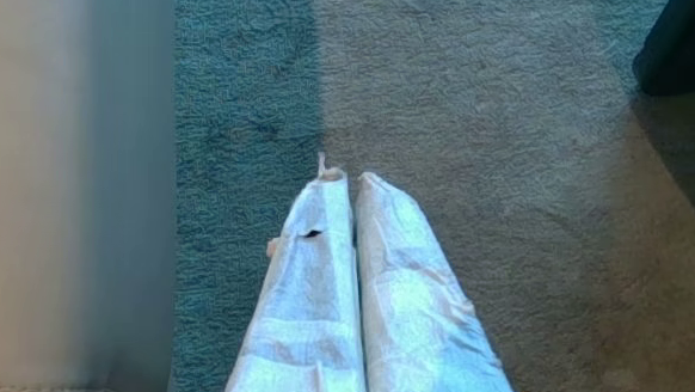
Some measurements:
Which of the two, the spot at 90,300 or the spot at 143,300, is further from the camera? -> spot at 143,300
Which one is more distant from the lens: the spot at 164,54 or the spot at 75,147? -> spot at 164,54
What's nearer the camera in this picture, the spot at 549,243 or the spot at 117,60? -> spot at 117,60
